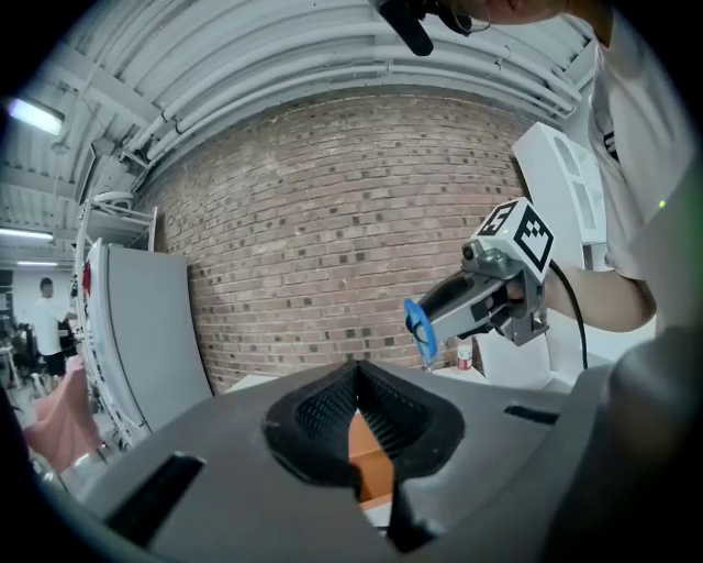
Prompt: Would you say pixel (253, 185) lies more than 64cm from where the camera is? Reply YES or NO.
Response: YES

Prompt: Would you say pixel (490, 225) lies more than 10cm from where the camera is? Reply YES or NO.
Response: YES

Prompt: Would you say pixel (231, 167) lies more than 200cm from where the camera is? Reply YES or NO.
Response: NO

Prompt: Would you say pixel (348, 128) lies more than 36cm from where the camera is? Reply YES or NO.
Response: YES

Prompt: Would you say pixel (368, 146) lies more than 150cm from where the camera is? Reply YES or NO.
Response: NO

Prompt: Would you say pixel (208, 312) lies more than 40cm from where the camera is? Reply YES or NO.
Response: YES

